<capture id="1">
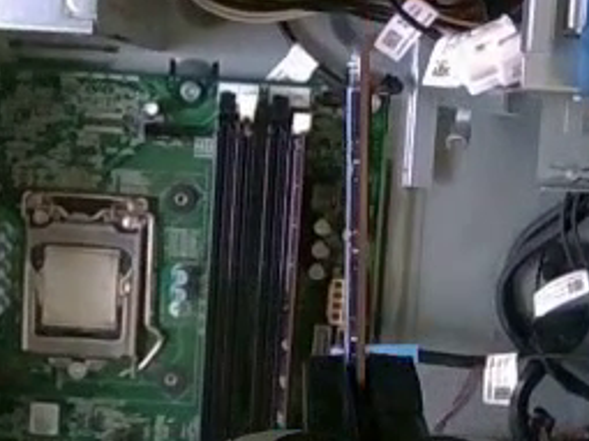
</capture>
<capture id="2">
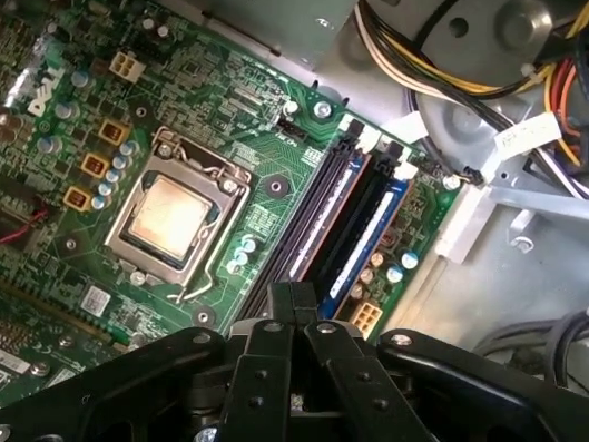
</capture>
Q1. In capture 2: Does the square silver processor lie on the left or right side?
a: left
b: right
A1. a

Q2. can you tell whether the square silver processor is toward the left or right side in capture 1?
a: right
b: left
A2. b

